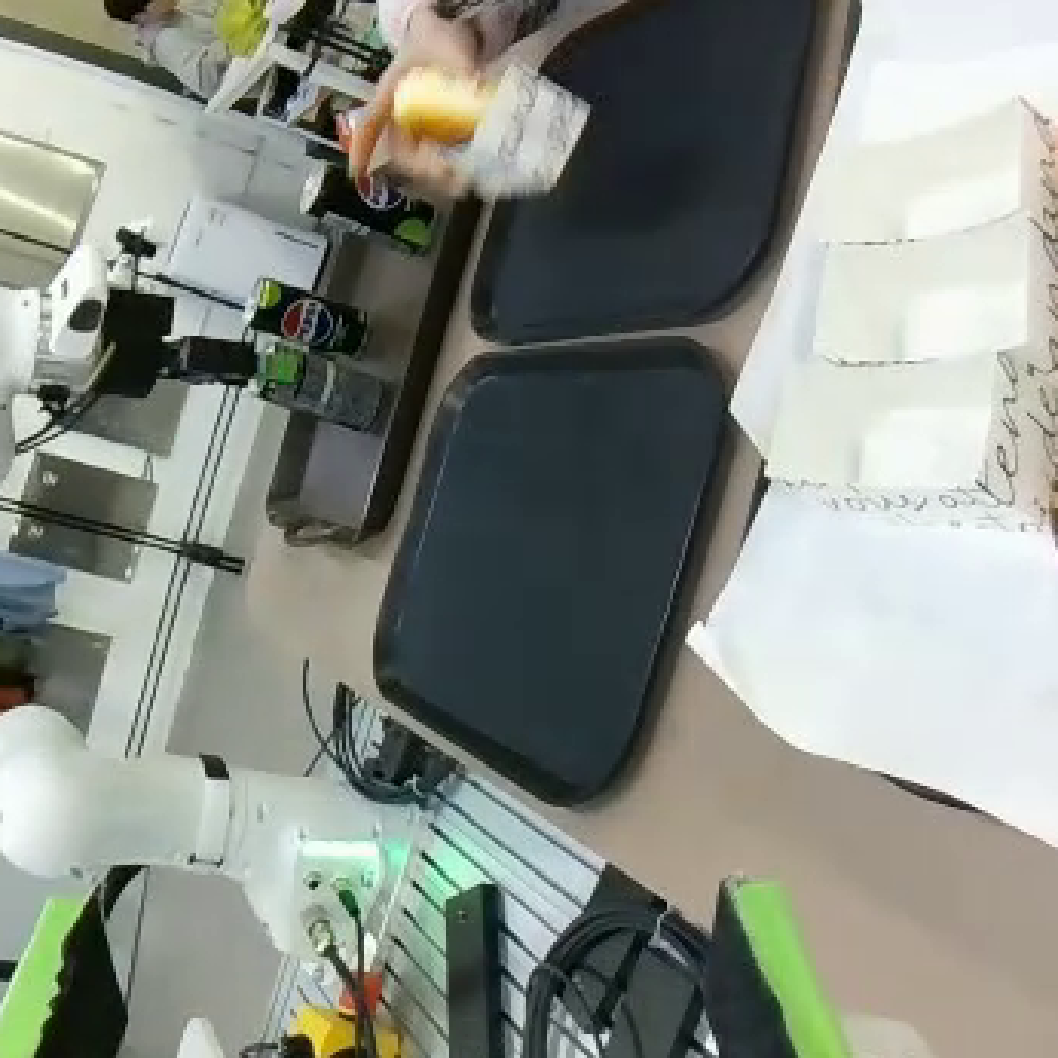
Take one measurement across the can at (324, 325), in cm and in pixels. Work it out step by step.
True span ≈ 11.6 cm
Edges: (252, 303), (366, 338)
Span in the image = √((366 − 252)² + (338 − 303)²) = 119 px
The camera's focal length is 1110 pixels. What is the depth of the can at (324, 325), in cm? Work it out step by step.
Depth = focal length × true span / span in the image = 1110 × 11.6 / 119 = 108.2 cm
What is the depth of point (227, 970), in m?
3.191
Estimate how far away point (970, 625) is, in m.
0.377
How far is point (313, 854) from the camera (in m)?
1.049
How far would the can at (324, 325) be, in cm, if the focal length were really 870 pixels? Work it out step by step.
Depth = focal length × true span / span in the image = 870 × 11.6 / 119 = 84.8 cm
